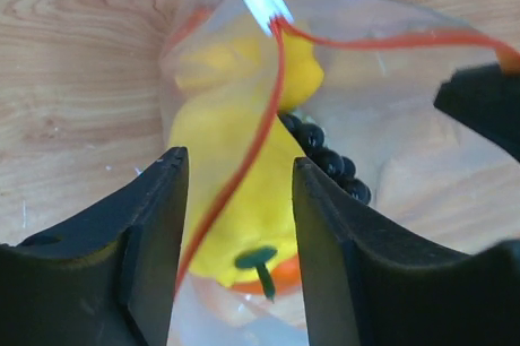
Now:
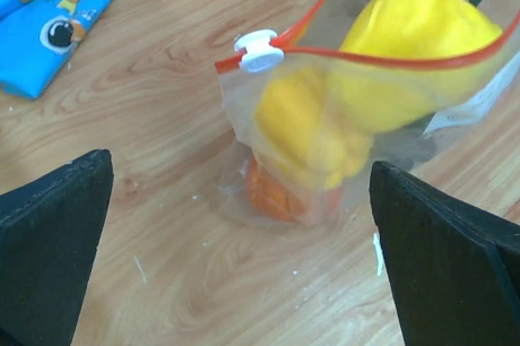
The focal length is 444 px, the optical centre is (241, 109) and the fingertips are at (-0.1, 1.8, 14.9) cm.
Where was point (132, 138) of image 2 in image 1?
[73, 79]
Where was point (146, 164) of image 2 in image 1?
[75, 113]
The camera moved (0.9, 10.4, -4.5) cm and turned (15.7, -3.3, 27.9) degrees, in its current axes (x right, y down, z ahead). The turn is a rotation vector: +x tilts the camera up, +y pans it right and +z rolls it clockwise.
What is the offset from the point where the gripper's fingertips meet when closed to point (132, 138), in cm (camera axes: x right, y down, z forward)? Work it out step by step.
Same point in image 1: (73, 79)
Lens distortion: small
With the camera's turn undone = (73, 79) rotated by (-15.7, 3.3, -27.9) degrees = (130, 276)
Shift in y = 276 − 138 = 138 px
Pixels from centre = 276 − 109 = 167 px
Depth = (focal length × move down − pixels from centre × move ahead) ÷ shift = (444 × 10.4 − 167 × (-4.5)) ÷ 138 = (4617.6 − (-751.5)) ÷ 138 = 5369.1 ÷ 138 = 38.9 cm
Right of the camera = (x − centre x) × depth ÷ focal length = (132 − 241) × 38.9 ÷ 444 = -9.5 cm
Down from the camera = (y − centre y) × depth ÷ focal length = (138 − 109) × 38.9 ÷ 444 = 2.5 cm
From the fingertips = (right, down, depth) − fingertips = (-9.5, 2.5, 38.9) − (-0.1, 1.8, 14.9) = (-9.4, 0.7, 24.0) cm
Between the fingers? no
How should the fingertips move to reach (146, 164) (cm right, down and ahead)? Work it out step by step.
Same point in image 1: (75, 113)
Lens distortion: small
With the camera's turn undone = (75, 113) rotated by (-15.7, 3.3, -27.9) degrees = (145, 308)
Shift in y = 308 − 164 = 144 px
Pixels from centre = 308 − 109 = 199 px
Depth = (focal length × move down − pixels from centre × move ahead) ÷ shift = (444 × 10.4 − 199 × (-4.5)) ÷ 144 = (4617.6 − (-895.5)) ÷ 144 = 5513.1 ÷ 144 = 38.3 cm
Right of the camera = (x − centre x) × depth ÷ focal length = (146 − 241) × 38.3 ÷ 444 = -8.2 cm
Down from the camera = (y − centre y) × depth ÷ focal length = (164 − 109) × 38.3 ÷ 444 = 4.7 cm
From the fingertips = (right, down, depth) − fingertips = (-8.2, 4.7, 38.3) − (-0.1, 1.8, 14.9) = (-8.1, 2.9, 23.4) cm
Between the fingers? no
